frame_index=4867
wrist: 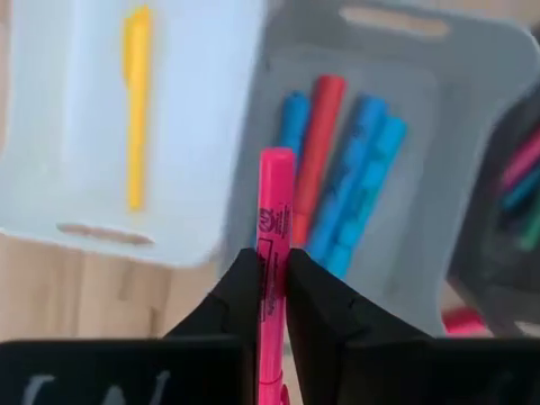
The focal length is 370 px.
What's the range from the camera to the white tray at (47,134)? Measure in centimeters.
About 24.9 cm
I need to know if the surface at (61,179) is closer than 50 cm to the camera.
Yes
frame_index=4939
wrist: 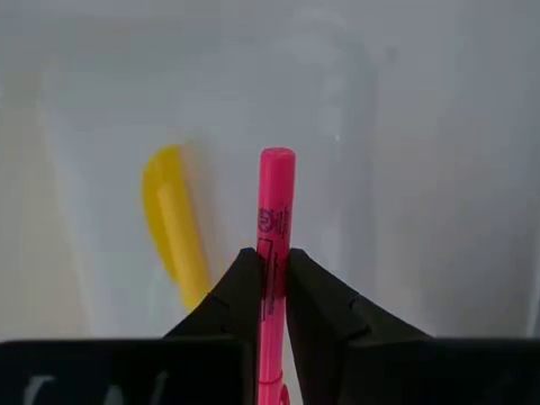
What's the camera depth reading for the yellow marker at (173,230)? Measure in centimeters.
About 13.0 cm
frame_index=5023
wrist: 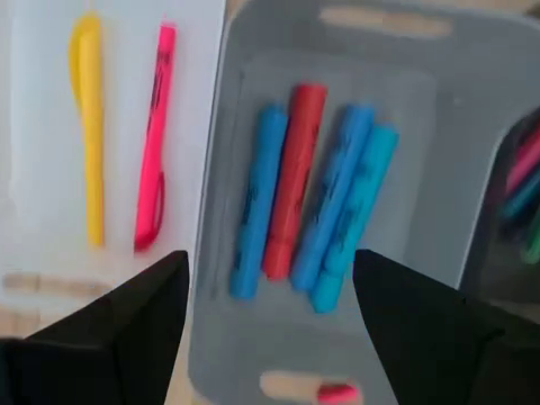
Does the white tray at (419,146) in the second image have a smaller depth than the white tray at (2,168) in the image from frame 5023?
Yes
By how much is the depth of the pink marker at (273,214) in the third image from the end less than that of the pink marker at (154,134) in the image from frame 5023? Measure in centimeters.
11.7 cm
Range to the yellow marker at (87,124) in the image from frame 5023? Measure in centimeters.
About 20.9 cm
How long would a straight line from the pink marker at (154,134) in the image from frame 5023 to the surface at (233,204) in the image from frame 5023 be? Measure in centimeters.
About 6.4 cm
